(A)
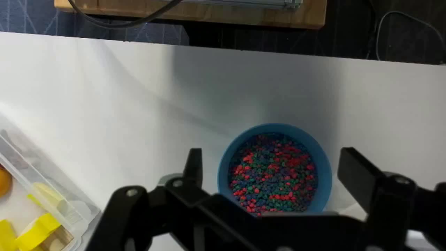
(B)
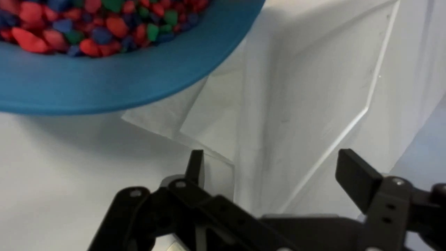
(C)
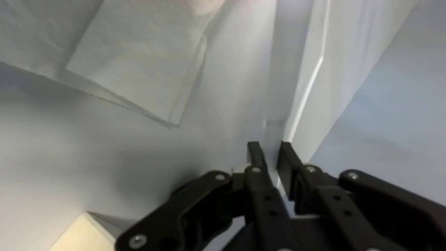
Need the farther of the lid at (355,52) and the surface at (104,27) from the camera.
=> The lid at (355,52).
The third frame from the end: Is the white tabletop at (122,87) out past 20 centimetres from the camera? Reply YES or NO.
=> YES.
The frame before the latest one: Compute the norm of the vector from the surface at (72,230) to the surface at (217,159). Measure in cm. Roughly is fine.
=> ~11 centimetres.
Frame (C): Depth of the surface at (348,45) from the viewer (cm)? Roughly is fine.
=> ~58 centimetres.
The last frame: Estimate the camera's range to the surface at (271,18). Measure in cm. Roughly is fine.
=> ~28 centimetres.
